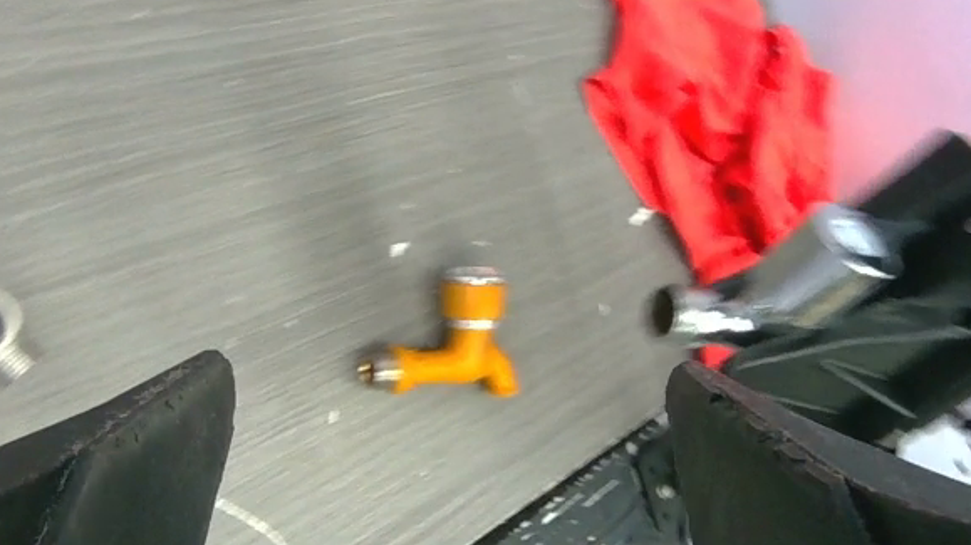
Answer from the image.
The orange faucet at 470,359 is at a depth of 17 inches.
